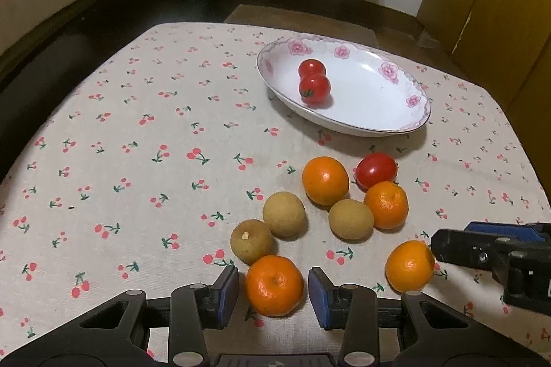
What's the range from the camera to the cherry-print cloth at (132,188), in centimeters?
20 cm
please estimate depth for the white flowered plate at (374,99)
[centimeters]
30 cm
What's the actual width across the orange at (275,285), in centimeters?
3 cm
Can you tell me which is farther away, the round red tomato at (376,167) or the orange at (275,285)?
the round red tomato
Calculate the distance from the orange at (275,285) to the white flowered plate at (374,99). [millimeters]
246 mm
